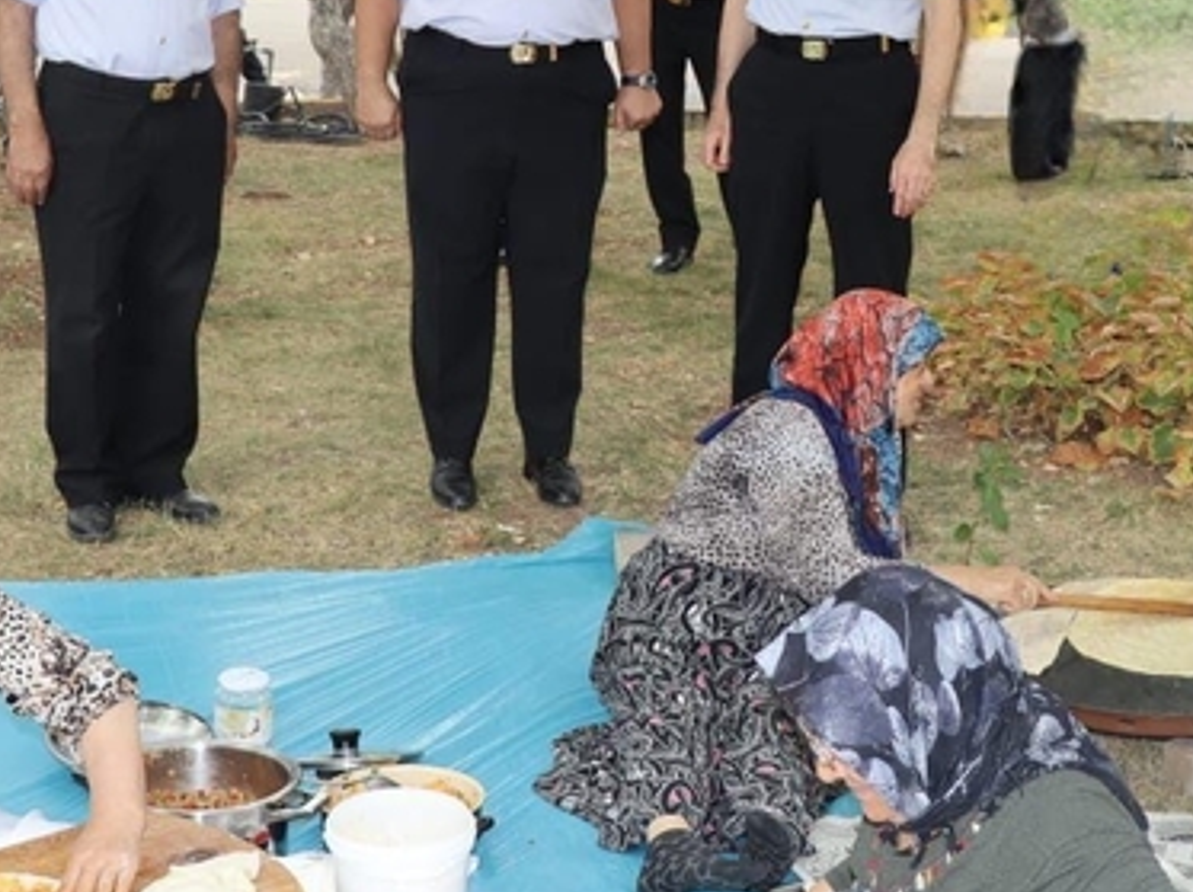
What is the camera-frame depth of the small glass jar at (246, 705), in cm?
333.8
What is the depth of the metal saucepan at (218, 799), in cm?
308.8
